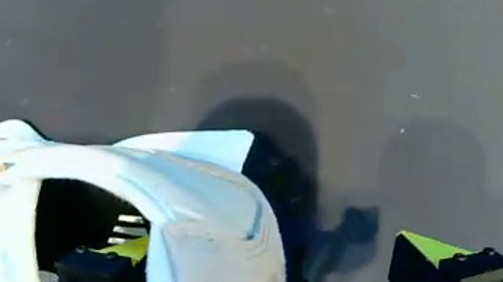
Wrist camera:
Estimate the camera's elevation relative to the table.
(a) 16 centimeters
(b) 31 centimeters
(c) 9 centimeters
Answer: a
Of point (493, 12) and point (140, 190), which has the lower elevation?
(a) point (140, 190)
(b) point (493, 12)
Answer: b
